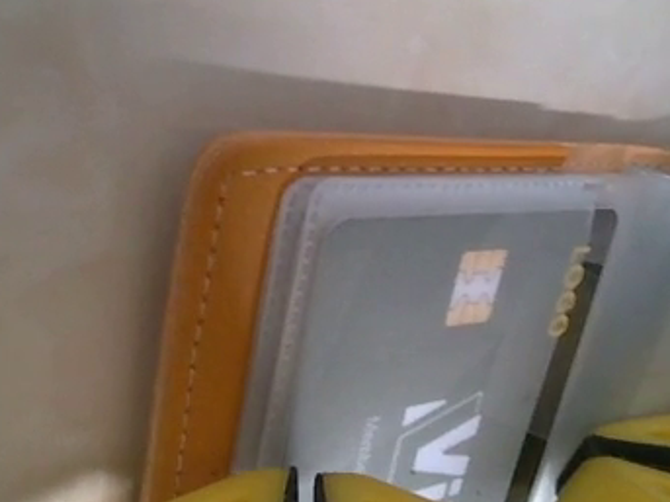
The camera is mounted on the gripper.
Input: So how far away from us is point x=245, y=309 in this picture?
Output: 8.8 cm
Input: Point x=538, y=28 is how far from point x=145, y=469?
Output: 7.8 cm
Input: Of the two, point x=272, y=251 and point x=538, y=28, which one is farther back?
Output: point x=538, y=28
